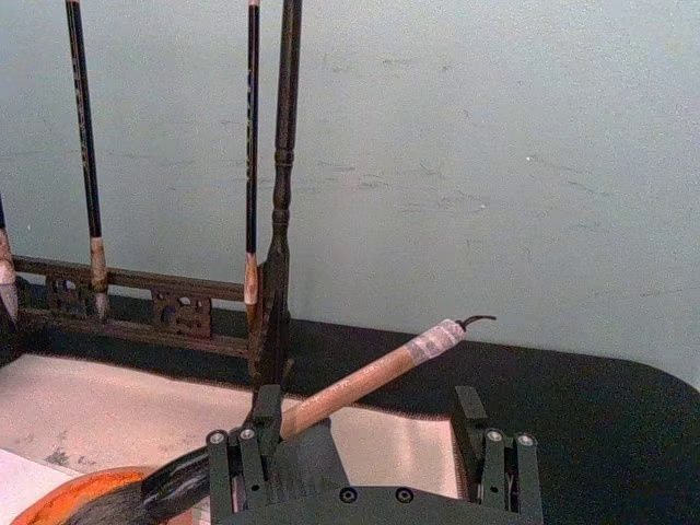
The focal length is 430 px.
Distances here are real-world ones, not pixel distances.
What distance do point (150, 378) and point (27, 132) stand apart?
1.143ft

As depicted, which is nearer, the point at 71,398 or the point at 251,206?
the point at 251,206

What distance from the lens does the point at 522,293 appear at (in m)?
0.473

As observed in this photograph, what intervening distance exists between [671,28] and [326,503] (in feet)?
1.581

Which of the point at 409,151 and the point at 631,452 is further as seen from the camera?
the point at 409,151

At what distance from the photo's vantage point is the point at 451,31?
0.403m

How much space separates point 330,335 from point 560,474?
0.833ft

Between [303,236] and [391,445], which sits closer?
[391,445]

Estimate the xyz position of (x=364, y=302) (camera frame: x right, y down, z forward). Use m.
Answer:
(0.020, 0.046, 0.503)

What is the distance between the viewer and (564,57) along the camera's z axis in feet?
1.302

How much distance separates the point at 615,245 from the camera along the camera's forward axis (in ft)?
1.454

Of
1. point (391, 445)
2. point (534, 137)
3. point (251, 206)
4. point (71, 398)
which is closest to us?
point (251, 206)

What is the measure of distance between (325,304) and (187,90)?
28.0cm

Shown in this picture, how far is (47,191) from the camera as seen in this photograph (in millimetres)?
520

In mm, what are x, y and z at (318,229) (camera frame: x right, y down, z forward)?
(-32, -38, 483)

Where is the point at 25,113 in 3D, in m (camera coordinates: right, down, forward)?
(-0.371, -0.173, 0.492)

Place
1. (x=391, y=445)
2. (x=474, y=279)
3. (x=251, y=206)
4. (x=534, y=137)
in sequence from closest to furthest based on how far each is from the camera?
(x=251, y=206)
(x=391, y=445)
(x=534, y=137)
(x=474, y=279)

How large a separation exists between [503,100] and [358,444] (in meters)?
0.340

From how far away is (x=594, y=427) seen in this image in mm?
362

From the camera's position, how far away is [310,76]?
0.434 meters

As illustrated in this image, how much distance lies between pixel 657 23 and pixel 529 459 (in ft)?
1.422

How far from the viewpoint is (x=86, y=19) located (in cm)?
44.8

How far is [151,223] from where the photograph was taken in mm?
512
